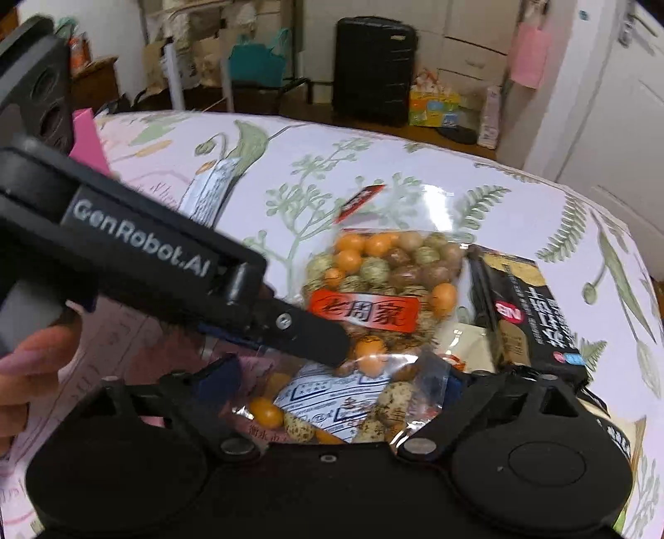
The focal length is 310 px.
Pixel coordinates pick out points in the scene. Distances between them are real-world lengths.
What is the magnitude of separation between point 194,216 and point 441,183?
224mm

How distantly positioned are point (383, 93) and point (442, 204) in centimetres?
127.1

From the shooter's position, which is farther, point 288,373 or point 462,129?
point 462,129

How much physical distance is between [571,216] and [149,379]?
1.365 ft

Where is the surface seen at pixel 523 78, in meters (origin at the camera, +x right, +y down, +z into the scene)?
(0.737, -0.799, 0.785)

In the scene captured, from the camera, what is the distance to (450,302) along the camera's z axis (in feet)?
0.46

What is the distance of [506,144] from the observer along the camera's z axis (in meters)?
1.12

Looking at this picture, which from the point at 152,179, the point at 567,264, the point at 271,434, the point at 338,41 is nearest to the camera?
the point at 271,434

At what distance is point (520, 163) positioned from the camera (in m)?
0.95

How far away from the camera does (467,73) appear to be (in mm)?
1160

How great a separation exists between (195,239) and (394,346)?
10.1 cm

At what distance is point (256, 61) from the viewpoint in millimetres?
1109

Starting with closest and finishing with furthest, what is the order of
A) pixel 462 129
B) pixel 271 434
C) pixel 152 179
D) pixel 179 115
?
pixel 271 434, pixel 152 179, pixel 179 115, pixel 462 129

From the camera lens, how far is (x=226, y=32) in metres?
0.88

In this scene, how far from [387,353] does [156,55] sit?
6.361 ft

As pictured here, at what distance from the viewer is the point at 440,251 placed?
0.16 meters

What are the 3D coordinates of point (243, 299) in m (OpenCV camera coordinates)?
(-0.018, 0.002, 0.067)

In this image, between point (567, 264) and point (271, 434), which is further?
point (567, 264)

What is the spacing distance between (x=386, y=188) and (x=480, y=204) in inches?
3.59

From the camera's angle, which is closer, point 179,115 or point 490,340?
point 490,340

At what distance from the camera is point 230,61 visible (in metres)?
1.02

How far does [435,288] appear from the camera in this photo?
0.15 meters

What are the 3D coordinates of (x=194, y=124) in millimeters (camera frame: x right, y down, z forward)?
(-193, -240, 374)
